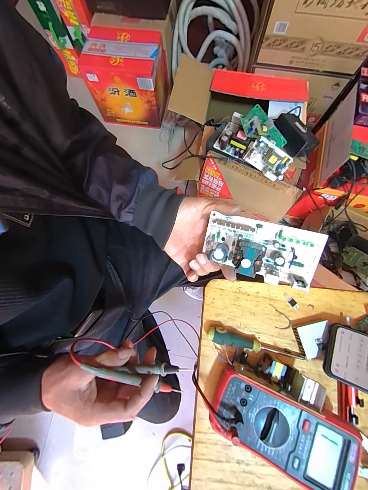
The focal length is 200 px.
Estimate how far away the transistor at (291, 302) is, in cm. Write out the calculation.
Edge pixels: (284, 293), (297, 309)
Actual size parallel to the image plane ≈ 3.5 cm
Size in the image = sqrt((297 - 284)^2 + (309 - 293)^2) = 21 px
Depth = focal length * actual size / size in the image = 200 * 3.5 / 21 = 33.3 cm
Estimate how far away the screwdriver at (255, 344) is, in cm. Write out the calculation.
Edge pixels: (206, 333), (305, 355)
Actual size parallel to the image plane ≈ 16.2 cm
Size in the image = sqrt((305 - 206)^2 + (355 - 333)^2) = 101 px
Depth = focal length * actual size / size in the image = 200 * 16.2 / 101 = 32.1 cm
